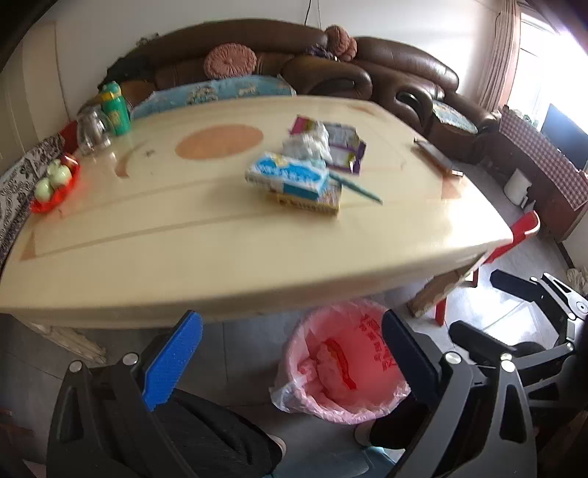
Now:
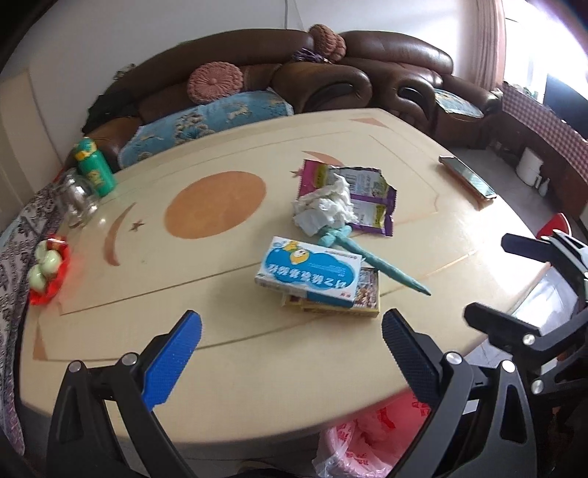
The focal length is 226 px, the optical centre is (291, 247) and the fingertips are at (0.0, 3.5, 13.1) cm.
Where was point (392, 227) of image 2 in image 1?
[359, 169]
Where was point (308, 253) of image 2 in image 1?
[288, 164]
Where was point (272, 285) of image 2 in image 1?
[258, 179]
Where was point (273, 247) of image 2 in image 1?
[263, 156]
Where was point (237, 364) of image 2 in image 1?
[218, 234]
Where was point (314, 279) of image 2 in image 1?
[290, 176]
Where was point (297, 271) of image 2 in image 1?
[278, 169]
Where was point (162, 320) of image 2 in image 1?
[161, 210]
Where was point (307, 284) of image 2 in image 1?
[285, 178]
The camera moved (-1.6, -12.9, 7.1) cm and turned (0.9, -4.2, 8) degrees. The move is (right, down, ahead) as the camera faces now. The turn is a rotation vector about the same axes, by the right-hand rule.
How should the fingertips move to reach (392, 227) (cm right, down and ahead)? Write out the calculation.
Same point in image 1: (359, 169)
Lens distortion: too large to triangulate
Depth ≈ 31.5 cm
Right of the camera ≈ 15.2 cm
Down from the camera ≈ -3.0 cm
Offset = (right, down, depth) - fingertips = (15.2, -3.0, 31.5) - (0.0, 3.5, 13.1) = (15.2, -6.5, 18.4) cm
Would the fingertips close on that exact spot? no
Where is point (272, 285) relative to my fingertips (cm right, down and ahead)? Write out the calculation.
Same point in image 1: (258, 179)
Lens distortion: small
Without the rotation = (258, 179) rotated by (-0.9, 4.2, -8) degrees = (266, 187)
Parallax in y = 187 - 285 = -98 px
Pixels from centre = 187 - 247 = -60 px
Depth = (focal length × move down - pixels from centre × move ahead) / parallax = (226 × (-12.9) - (-60) × 7.1) / (-98) = (-2915.4 - (-426)) / (-98) = -2489.4 / (-98) = 25.4 cm
Right of the camera = (x - centre x) × depth / focal length = (272 - 291) × 25.4 / 226 = -2.1 cm
Down from the camera = (y - centre y) × depth / focal length = (285 - 247) × 25.4 / 226 = 4.3 cm
Offset = (right, down, depth) - fingertips = (-2.1, 4.3, 25.4) - (0.0, 3.5, 13.1) = (-2.1, 0.8, 12.3) cm
Would the fingertips close on that exact spot? no
